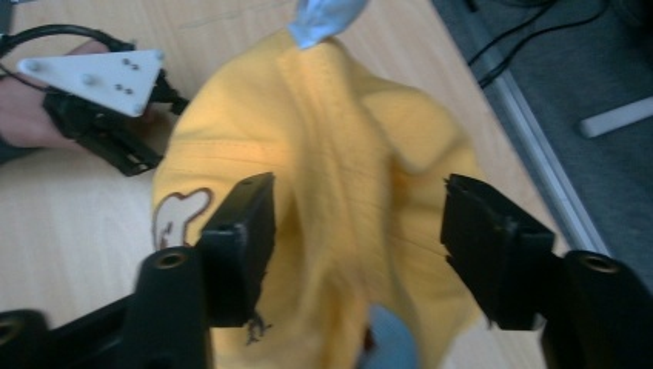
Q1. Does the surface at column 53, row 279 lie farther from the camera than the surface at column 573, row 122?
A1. No

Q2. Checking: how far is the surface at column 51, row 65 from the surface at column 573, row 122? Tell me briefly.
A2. roughly 149.1 cm

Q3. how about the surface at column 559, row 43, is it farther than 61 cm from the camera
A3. Yes

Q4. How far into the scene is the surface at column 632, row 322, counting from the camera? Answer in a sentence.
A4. I'd say 5.2 cm.

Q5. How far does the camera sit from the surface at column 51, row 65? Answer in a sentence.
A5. I'd estimate 21.1 cm.

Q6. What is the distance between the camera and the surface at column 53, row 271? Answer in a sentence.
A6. Its depth is about 32.2 cm.

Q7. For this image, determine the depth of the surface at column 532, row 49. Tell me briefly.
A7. Depth: 128.1 cm.

